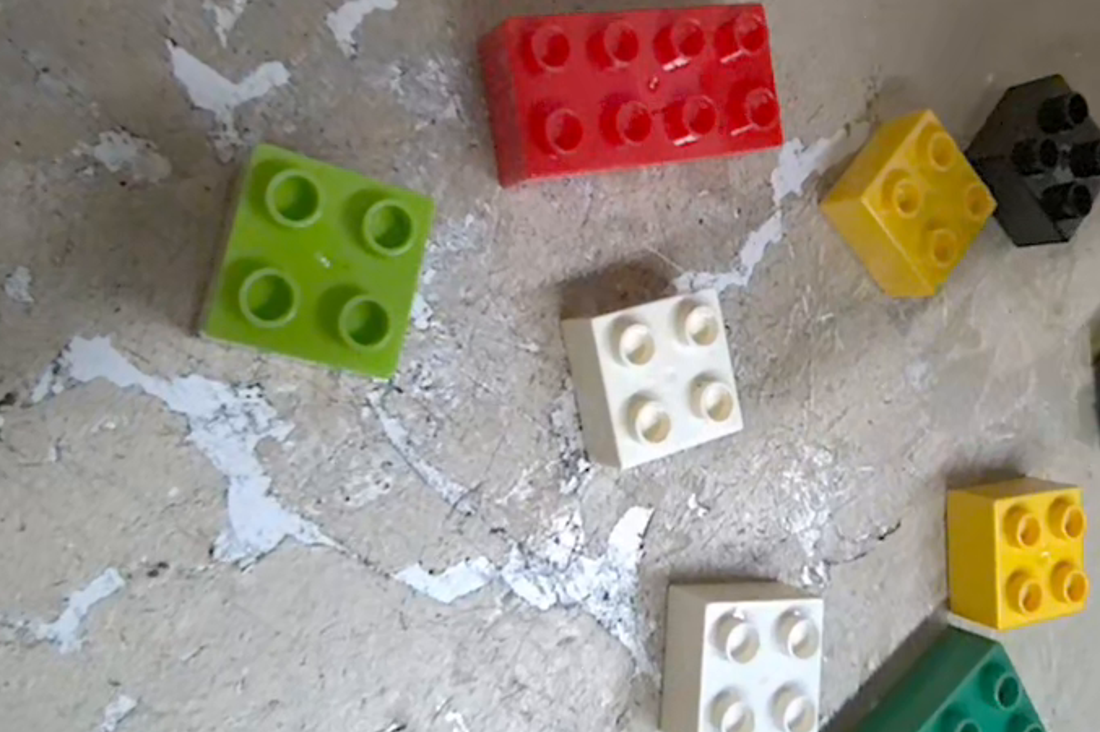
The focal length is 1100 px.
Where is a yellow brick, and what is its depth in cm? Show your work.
Location: (905, 203)
Edges: (866, 147), (954, 263)
Size in the image = √((954 - 866)² + (263 - 147)²) = 146 px
Physical size ≈ 3.6 cm
Depth = focal length · physical size / size in the image = 1100 · 3.6 / 146 = 27.1 cm
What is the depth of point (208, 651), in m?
0.21
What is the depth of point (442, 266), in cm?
23.7
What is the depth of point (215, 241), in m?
0.21
